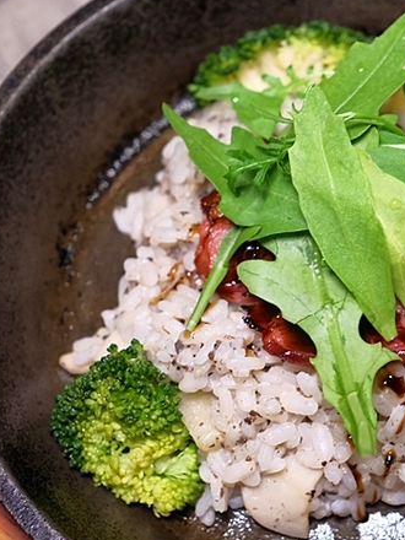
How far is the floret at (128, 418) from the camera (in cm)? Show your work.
Edges: (83, 374), (194, 504)
Real span ≈ 4.0 cm
Span in the image = √((194 - 83)² + (504 - 374)²) = 171 px
Focal length ≈ 1010 px
Distance from the camera = focal length × real span / span in the image = 1010 × 4.0 / 171 = 23.6 cm
